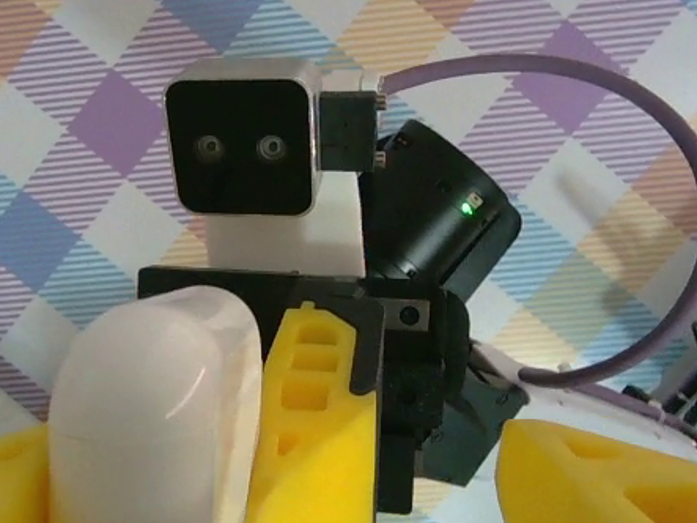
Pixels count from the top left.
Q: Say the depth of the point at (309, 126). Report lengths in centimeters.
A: approximately 16.5 centimetres
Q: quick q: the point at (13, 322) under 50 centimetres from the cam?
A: no
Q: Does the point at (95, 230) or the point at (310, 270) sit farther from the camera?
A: the point at (95, 230)
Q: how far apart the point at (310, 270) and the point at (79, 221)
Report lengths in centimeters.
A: approximately 57.4 centimetres
